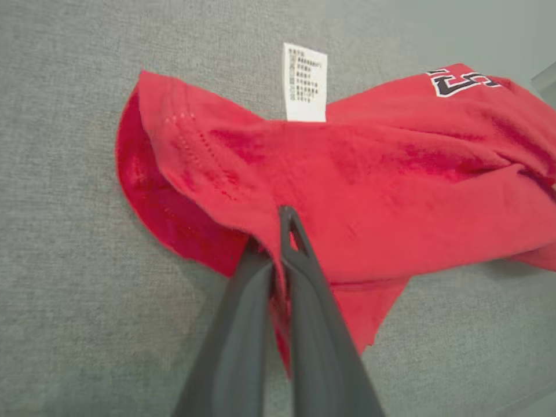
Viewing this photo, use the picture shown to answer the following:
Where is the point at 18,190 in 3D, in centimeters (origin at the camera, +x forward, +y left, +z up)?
(10.9, 10.7, 0.7)

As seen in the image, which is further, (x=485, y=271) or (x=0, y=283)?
(x=485, y=271)

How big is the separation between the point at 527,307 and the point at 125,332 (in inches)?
11.50

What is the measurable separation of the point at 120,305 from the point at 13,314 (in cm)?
3.7

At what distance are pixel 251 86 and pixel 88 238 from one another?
12.6cm

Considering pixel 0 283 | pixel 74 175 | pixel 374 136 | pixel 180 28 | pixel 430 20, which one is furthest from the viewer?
pixel 430 20

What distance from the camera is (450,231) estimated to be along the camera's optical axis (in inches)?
6.20

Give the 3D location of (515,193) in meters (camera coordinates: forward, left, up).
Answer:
(0.178, -0.149, 0.009)

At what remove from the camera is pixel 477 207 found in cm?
16.7

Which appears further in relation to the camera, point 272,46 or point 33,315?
point 272,46

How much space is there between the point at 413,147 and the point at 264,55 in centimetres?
11.8

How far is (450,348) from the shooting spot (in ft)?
0.60

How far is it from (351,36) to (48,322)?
29.4 centimetres

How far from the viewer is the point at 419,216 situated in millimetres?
155

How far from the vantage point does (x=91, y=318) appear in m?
0.11

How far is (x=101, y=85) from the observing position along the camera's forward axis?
137 mm

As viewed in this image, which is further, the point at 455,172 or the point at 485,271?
the point at 485,271

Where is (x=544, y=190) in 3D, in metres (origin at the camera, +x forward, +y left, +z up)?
(0.200, -0.190, 0.012)

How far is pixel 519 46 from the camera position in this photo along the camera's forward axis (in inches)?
32.40

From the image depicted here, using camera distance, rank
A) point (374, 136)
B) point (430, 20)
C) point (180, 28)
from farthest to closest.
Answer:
point (430, 20)
point (180, 28)
point (374, 136)

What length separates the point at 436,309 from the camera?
0.18 metres

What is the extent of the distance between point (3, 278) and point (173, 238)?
0.06 meters

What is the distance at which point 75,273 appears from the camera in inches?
4.35
